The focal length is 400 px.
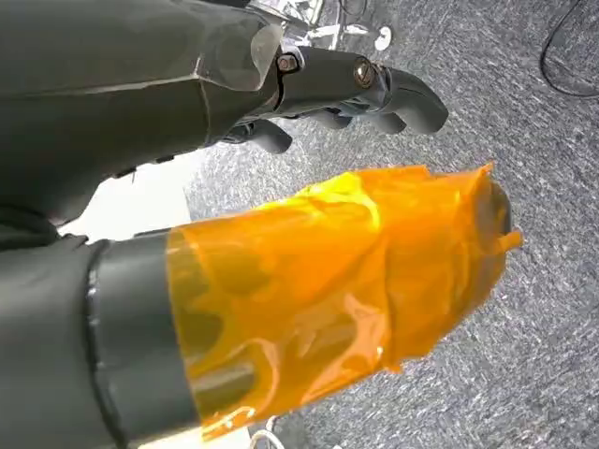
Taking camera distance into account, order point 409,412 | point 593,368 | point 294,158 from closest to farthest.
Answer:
point 593,368
point 409,412
point 294,158

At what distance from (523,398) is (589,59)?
0.485 metres

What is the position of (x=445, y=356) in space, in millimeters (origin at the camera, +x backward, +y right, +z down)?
(-688, 259, 236)

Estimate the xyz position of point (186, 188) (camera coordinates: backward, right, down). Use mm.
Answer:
(-1886, -508, -165)

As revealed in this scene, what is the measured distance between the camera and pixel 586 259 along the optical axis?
1.611 ft

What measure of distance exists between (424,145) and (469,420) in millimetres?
486

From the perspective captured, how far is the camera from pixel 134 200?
5.551 feet

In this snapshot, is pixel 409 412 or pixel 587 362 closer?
pixel 587 362

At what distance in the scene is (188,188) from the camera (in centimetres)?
185.1

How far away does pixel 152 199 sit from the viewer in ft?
5.760

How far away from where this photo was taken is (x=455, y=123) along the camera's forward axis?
671 mm

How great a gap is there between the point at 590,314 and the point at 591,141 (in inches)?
8.98

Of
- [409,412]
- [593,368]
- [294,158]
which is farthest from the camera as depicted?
[294,158]

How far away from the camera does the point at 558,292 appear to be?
1.716 feet

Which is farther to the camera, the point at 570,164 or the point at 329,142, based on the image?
the point at 329,142

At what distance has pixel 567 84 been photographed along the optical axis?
20.07 inches

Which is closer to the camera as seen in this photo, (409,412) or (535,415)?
(535,415)

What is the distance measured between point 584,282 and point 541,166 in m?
0.171

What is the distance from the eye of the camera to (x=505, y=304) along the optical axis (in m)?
0.592

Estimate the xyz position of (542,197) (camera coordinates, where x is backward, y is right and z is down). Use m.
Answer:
(-0.542, 0.348, -0.039)

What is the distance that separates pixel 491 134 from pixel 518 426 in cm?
45.0

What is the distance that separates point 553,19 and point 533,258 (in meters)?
0.341

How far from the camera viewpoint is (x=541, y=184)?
21.38 inches
